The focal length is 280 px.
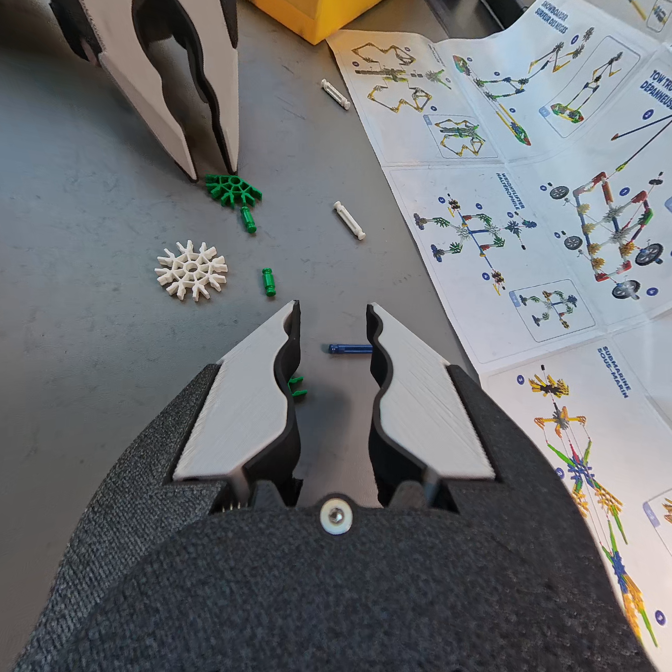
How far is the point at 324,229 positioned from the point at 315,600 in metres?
0.20

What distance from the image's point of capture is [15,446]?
12.3 cm

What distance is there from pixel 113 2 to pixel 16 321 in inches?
6.40

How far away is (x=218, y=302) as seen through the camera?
16.8 centimetres

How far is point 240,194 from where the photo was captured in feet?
0.63

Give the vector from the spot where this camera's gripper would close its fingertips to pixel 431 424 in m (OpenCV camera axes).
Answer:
(0.025, 0.038, -0.078)

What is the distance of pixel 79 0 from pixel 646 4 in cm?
39.8

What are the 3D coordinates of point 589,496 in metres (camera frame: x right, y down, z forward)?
(0.164, 0.103, 0.182)

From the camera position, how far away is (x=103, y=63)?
145 millimetres

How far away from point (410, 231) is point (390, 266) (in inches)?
1.60

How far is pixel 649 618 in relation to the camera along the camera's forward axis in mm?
163

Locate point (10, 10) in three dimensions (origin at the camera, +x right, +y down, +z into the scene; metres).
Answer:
(-0.233, -0.233, 0.202)

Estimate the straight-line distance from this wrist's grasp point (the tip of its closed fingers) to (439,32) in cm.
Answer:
42.7

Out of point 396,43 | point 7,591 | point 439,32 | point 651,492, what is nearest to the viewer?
point 7,591

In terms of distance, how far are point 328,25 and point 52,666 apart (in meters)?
0.41

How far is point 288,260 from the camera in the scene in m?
0.19

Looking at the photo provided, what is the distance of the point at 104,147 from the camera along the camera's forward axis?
18.4cm

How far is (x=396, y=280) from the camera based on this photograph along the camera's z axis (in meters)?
0.20

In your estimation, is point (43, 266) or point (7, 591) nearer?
point (7, 591)

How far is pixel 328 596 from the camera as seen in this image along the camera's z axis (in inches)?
1.68

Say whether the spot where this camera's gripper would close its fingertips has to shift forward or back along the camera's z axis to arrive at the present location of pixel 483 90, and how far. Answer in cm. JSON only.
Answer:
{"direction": "forward", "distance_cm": 16.3}

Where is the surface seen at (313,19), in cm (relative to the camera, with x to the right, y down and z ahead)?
(-1.9, -27.8, 24.7)

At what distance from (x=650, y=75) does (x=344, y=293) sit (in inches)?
12.36

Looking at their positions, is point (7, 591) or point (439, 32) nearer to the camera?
point (7, 591)

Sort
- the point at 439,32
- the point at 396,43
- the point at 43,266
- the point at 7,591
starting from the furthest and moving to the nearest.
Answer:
the point at 439,32, the point at 396,43, the point at 43,266, the point at 7,591

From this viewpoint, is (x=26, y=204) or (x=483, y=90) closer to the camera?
(x=26, y=204)

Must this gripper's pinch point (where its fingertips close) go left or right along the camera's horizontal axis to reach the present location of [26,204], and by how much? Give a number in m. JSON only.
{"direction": "left", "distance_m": 0.175}
